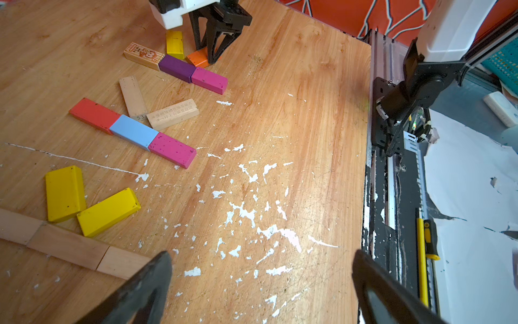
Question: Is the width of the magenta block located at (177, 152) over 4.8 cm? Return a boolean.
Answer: false

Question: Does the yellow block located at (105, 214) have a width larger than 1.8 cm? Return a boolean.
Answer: true

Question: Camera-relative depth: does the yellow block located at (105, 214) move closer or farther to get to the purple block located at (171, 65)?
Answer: farther

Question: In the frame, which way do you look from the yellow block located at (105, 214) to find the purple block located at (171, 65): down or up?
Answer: up

